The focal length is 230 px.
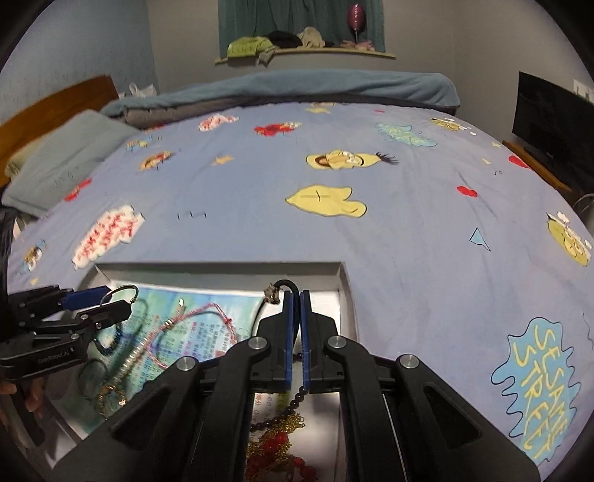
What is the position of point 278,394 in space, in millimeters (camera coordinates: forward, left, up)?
(126, 10, -100)

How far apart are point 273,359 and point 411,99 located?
105.0 centimetres

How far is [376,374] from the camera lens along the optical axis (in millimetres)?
61

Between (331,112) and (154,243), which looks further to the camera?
(331,112)

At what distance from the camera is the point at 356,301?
0.17 m

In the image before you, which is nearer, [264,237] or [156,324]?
[156,324]

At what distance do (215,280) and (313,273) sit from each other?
84mm

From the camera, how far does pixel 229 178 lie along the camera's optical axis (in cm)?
36.4

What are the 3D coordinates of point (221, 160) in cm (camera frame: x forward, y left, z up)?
(43.4, 15.1, 17.1)

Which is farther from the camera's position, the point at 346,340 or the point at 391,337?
the point at 391,337

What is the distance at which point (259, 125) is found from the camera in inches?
23.76

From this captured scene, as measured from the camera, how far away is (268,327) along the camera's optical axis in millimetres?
92

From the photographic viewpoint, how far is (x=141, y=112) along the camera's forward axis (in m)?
0.82

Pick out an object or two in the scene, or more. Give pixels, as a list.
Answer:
- black cord (288, 284)

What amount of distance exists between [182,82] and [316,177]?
7.340 feet

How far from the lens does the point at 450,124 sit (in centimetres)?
56.6

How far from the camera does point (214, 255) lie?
0.23 meters

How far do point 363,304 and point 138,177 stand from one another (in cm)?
55.8
